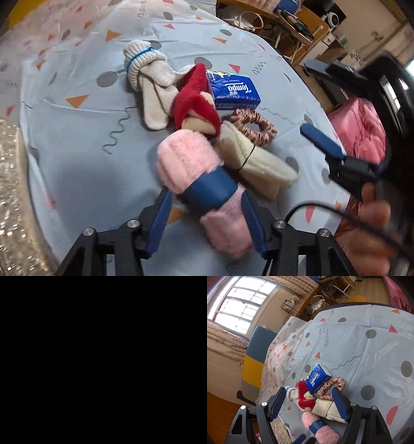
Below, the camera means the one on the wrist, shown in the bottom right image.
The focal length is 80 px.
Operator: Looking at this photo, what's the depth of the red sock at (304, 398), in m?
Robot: 0.207
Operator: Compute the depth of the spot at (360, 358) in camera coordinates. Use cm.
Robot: 15.2
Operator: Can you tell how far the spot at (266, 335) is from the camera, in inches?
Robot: 29.8
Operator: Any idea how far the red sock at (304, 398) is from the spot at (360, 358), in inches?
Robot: 7.0
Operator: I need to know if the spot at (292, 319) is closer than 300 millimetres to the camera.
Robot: No.
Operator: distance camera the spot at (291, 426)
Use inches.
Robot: 10.4
